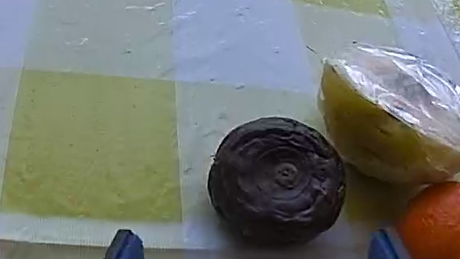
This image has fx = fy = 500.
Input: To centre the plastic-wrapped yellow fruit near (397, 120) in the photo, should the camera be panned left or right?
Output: right
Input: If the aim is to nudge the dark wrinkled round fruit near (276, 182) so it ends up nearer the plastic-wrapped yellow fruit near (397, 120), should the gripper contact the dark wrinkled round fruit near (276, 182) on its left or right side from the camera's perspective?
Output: left
